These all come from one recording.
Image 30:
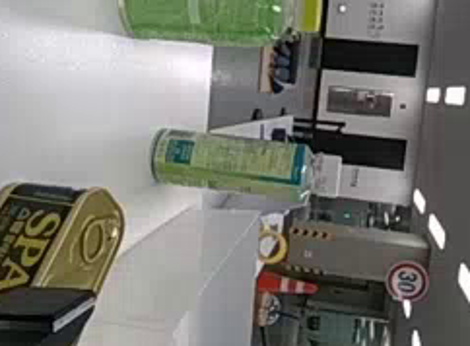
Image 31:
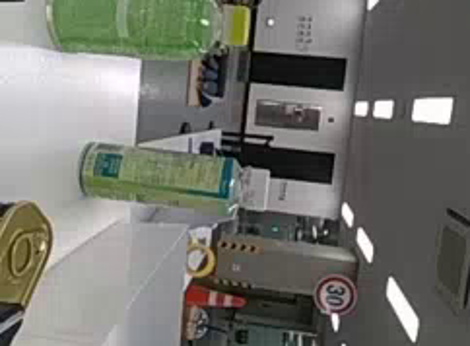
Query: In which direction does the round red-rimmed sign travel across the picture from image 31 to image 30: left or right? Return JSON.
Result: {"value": "right"}
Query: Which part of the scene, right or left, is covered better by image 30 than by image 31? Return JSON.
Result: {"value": "left"}
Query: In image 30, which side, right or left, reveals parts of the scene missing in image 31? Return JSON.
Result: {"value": "left"}
